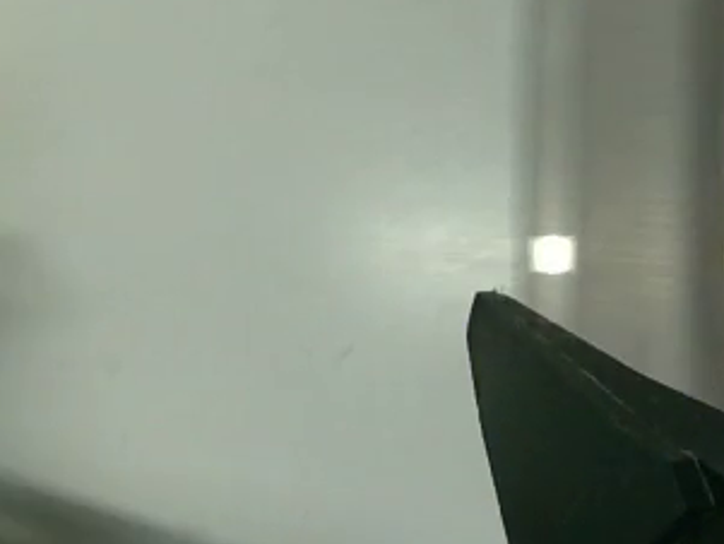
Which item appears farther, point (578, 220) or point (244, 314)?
point (244, 314)

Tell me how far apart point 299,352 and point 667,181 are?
0.638 feet

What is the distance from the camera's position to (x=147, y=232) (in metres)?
0.55

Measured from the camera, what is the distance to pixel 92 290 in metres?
0.57

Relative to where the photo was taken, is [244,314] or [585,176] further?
[244,314]

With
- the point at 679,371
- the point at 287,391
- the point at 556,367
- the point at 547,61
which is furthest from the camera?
the point at 287,391

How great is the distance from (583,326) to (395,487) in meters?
0.12

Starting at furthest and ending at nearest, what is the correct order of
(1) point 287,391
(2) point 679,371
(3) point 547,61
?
(1) point 287,391 > (3) point 547,61 > (2) point 679,371

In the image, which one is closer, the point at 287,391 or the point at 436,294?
the point at 436,294

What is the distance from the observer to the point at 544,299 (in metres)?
0.41

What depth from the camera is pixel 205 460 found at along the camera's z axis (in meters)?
0.52

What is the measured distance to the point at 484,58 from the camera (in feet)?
1.42

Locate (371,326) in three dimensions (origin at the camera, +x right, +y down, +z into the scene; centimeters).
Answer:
(0.3, 2.5, 46.0)

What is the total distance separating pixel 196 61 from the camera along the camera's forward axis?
0.53 meters

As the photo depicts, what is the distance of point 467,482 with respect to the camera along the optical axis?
1.419 feet

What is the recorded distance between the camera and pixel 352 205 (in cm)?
46.8

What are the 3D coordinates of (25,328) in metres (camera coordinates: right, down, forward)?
(-0.222, 0.038, 0.605)

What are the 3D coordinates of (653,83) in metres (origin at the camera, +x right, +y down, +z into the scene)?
(0.116, -0.076, 0.391)

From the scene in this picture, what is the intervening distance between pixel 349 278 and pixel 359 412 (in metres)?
0.07

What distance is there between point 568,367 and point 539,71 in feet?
1.06

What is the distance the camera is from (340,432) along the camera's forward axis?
46.9 centimetres

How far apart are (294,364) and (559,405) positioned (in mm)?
377

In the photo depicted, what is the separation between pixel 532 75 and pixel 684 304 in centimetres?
11.4
